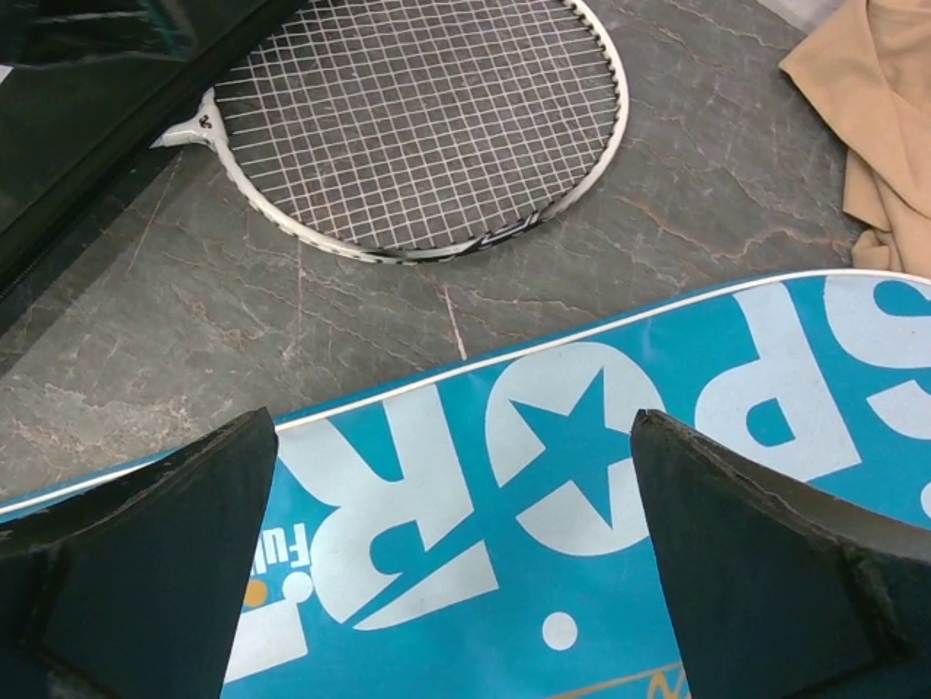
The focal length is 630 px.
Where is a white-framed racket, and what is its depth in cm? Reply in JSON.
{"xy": [413, 124], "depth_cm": 35.9}
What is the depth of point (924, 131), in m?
0.362
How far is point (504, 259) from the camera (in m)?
0.349
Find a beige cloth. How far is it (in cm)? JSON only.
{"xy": [927, 79], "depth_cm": 36.0}
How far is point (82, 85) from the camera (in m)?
0.304
